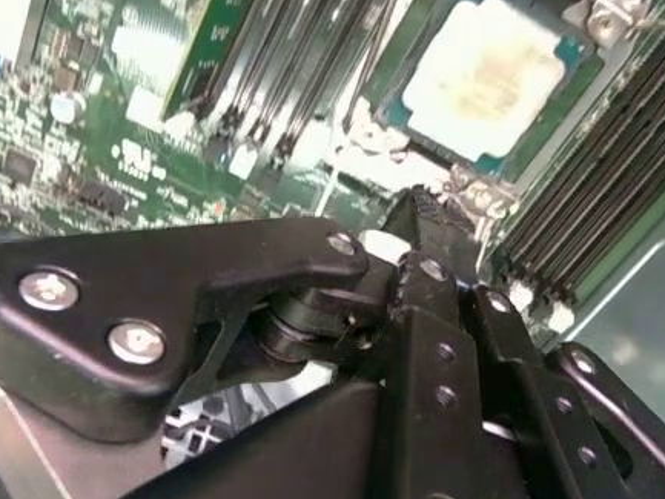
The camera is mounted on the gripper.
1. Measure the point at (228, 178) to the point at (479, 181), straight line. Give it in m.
0.093 m
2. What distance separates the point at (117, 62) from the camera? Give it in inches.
8.4 in
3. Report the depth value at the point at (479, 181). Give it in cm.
21.8 cm
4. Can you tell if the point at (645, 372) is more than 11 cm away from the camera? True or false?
true
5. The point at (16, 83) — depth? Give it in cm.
22.1 cm
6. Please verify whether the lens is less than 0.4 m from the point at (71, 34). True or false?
true
